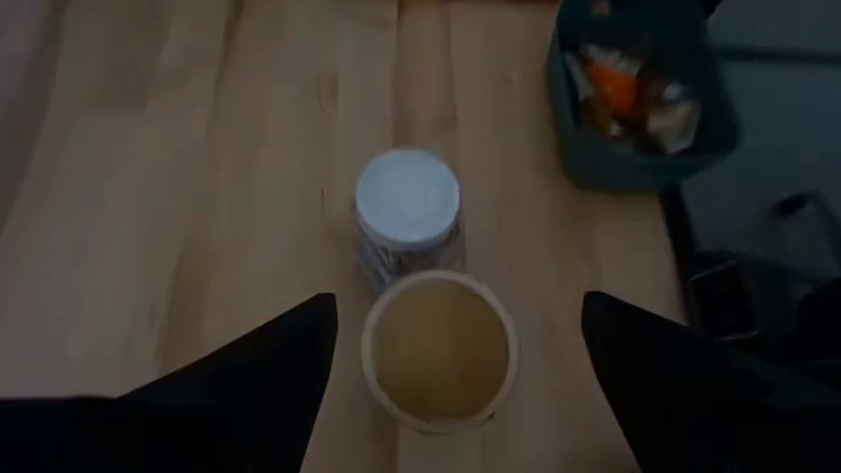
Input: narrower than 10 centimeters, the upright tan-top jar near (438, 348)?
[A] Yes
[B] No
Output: A
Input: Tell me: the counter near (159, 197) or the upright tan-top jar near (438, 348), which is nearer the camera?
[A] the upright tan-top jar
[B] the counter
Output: A
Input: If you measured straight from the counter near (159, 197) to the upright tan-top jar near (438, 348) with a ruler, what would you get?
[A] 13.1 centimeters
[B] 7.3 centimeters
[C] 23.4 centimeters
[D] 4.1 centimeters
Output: C
